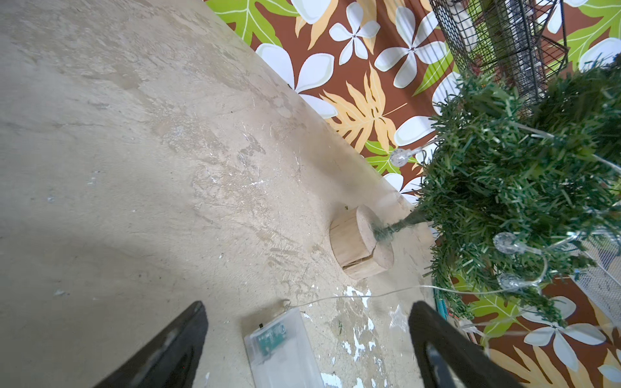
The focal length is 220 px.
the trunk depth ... 27.7 cm
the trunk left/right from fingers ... right by 13.8 cm
